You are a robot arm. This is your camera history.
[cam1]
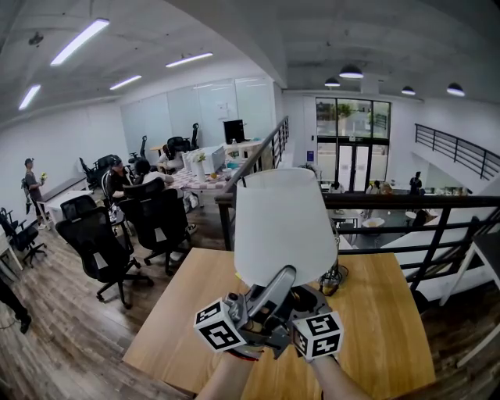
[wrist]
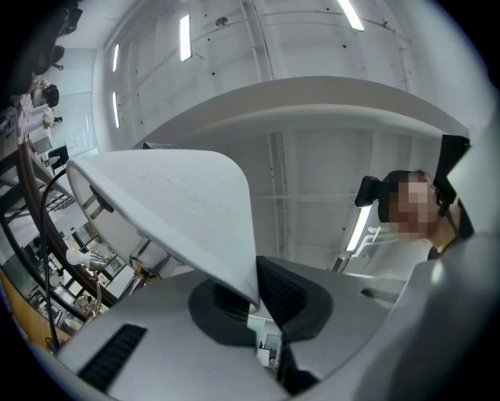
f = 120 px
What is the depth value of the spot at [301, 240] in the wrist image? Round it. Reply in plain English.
Its depth is about 277 cm.
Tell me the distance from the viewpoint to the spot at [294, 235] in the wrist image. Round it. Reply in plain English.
The camera is 273 cm from the spot at [294, 235] in the wrist image.
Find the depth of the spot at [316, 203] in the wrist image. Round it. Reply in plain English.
Its depth is about 224 cm.
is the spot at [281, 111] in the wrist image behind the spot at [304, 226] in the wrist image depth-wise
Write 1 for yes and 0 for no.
0
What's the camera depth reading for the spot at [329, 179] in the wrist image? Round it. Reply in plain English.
Its depth is about 195 cm.
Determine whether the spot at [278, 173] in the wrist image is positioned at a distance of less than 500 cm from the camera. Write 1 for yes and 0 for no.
1
